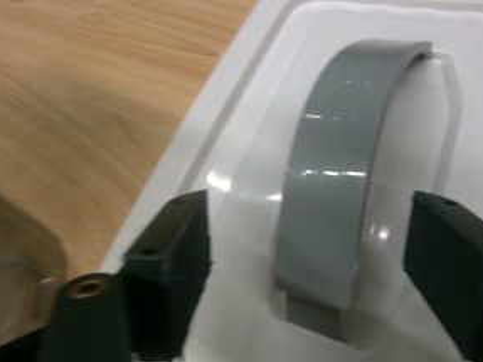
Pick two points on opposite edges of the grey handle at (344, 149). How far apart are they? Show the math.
Real size ≈ 10.0 cm
Edges: (292, 320), (378, 40)
Apparent size = sqrt((378 - 292)^2 + (320 - 40)^2) = 293 px
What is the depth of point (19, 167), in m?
0.186
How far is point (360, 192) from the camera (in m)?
0.097
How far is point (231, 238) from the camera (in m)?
0.146
